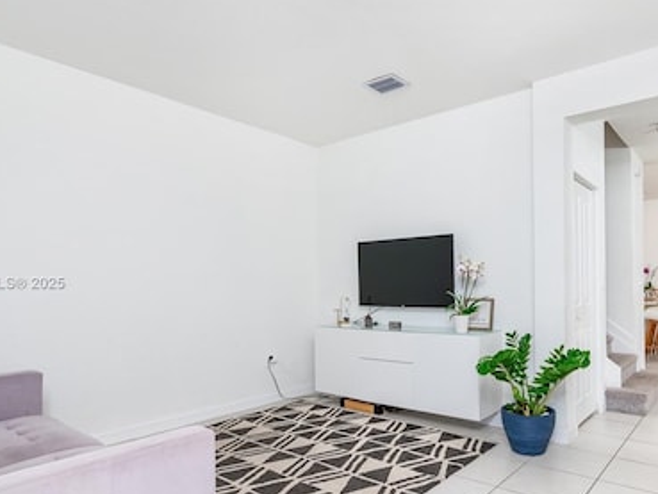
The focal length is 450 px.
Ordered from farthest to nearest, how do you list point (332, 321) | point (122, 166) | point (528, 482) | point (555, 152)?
point (332, 321)
point (122, 166)
point (555, 152)
point (528, 482)

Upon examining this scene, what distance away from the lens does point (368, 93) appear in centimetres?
369

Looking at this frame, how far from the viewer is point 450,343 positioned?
3.33 metres

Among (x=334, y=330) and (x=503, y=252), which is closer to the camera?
(x=503, y=252)

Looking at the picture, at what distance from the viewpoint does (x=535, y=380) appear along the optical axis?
2.76m

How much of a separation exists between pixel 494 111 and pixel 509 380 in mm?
2154

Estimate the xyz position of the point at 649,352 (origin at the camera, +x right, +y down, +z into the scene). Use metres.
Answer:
(4.94, 1.61, 6.13)

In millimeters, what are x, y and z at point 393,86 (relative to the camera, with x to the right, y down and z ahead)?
(521, -1203, 3524)

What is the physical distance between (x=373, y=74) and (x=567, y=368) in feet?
7.96

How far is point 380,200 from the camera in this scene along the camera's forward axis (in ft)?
14.6

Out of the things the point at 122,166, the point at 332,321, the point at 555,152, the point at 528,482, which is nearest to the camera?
the point at 528,482

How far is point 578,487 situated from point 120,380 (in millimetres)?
3167

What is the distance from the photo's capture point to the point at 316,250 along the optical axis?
5026 mm

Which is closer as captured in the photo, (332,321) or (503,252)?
(503,252)

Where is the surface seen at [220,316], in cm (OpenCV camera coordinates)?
(-90, 63, 416)

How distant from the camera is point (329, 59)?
3191 mm

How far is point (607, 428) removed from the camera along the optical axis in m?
3.10

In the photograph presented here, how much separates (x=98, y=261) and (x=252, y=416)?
5.62ft

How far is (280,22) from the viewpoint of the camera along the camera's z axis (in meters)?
2.79

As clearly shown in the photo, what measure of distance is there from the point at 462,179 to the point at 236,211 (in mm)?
2054

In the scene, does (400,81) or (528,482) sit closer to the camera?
(528,482)

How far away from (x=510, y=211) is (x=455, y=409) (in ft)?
5.28

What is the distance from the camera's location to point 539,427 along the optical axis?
2677mm
